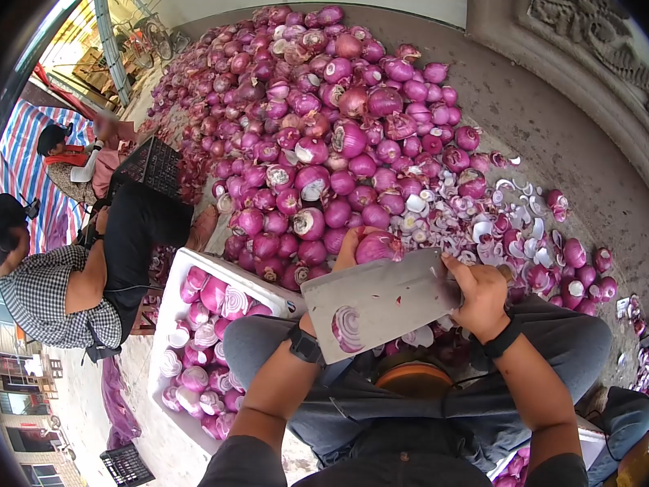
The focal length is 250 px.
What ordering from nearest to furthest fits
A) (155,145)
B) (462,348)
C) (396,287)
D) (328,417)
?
1. (396,287)
2. (328,417)
3. (462,348)
4. (155,145)

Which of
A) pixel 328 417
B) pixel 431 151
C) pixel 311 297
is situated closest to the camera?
pixel 311 297

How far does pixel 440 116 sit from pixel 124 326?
123.9 centimetres

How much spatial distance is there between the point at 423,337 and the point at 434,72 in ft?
2.630

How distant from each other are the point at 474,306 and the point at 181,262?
72.3 cm

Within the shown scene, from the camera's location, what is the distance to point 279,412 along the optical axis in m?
0.292

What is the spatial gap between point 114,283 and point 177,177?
706mm

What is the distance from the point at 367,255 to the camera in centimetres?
30.3

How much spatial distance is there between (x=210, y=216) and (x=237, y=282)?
52.3 centimetres

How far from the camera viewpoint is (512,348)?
9.48 inches

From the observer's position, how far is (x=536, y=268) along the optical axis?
56.0cm

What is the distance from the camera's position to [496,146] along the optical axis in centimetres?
70.1

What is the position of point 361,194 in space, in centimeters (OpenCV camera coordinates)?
(10.9, -14.4, 72.6)

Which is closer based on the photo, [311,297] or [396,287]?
[311,297]

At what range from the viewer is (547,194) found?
1.951 feet

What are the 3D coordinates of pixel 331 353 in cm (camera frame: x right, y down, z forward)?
(0.6, 10.4, 22.1)

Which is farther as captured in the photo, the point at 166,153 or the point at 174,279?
the point at 166,153

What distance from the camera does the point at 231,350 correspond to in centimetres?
35.4

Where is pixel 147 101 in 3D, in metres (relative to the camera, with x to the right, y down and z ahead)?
(-1.764, -1.440, 1.704)

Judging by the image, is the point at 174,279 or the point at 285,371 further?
the point at 174,279

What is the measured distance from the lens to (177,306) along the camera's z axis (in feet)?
2.199

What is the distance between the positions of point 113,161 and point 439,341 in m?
1.734

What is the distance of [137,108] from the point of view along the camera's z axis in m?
1.757
